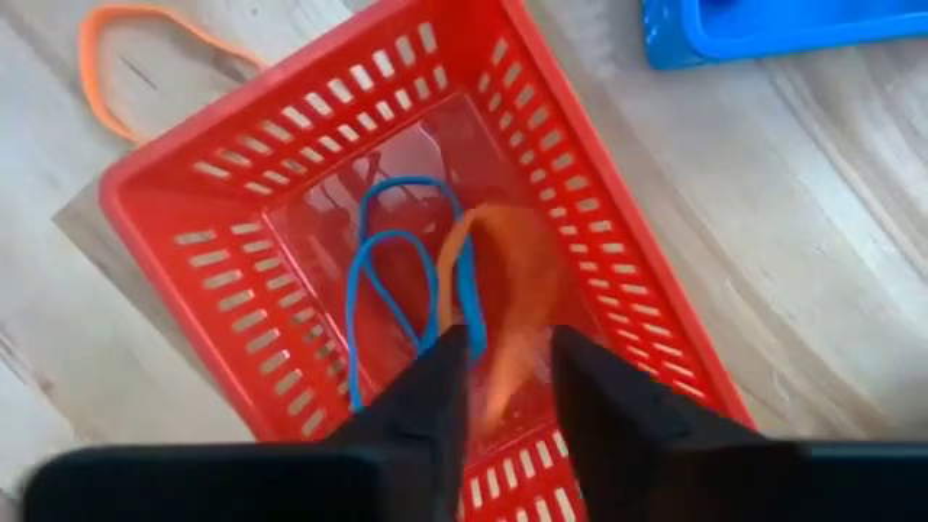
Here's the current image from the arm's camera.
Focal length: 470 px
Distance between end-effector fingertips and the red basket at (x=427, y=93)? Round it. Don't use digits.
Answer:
four inches
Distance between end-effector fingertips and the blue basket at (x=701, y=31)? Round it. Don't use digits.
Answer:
three inches
